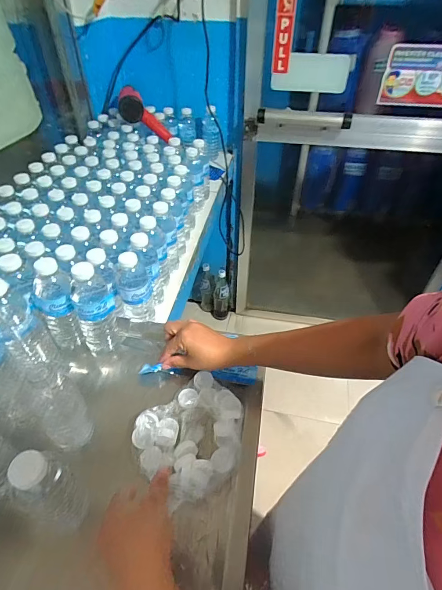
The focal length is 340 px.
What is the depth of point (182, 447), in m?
0.482
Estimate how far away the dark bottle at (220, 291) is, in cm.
168.6
